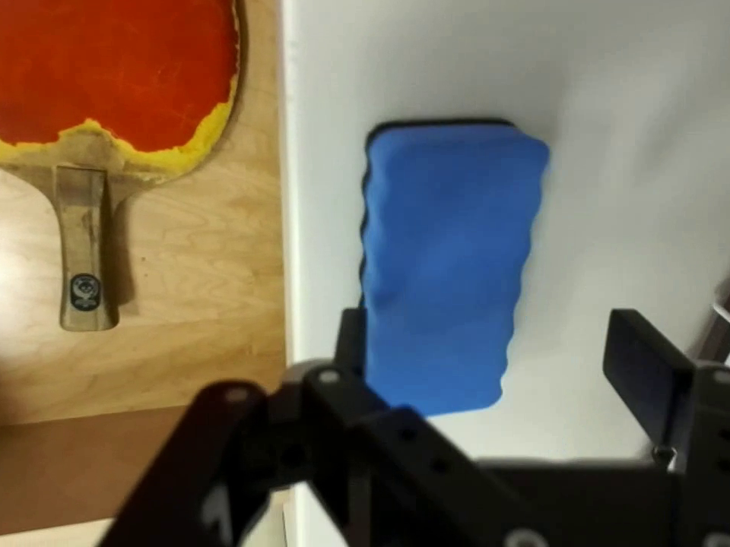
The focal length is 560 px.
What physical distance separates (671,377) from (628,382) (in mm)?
21

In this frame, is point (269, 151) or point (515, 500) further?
point (269, 151)

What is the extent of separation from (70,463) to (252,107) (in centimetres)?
26.0

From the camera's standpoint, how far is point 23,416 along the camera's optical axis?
395 mm

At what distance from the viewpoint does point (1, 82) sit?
0.277 m

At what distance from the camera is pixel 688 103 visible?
187 millimetres

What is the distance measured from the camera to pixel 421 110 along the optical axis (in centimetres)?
16.9

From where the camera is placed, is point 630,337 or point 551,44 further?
point 551,44

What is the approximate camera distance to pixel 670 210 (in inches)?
8.26

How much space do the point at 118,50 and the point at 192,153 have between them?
0.200ft

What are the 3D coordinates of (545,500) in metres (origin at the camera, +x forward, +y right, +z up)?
(0.086, 0.028, -0.035)

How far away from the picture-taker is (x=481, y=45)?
0.535 feet

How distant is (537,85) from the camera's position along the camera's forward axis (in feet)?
0.566

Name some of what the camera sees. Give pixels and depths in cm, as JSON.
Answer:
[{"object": "red paddle", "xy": [83, 77], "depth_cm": 28.3}, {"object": "duster", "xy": [452, 257], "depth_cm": 18.4}]

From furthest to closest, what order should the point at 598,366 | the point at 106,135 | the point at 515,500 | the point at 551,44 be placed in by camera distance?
the point at 106,135
the point at 598,366
the point at 551,44
the point at 515,500

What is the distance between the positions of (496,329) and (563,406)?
0.259ft

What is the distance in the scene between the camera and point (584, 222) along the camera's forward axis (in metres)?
0.204

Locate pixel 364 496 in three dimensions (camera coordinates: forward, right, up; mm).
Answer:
(101, 0, -40)
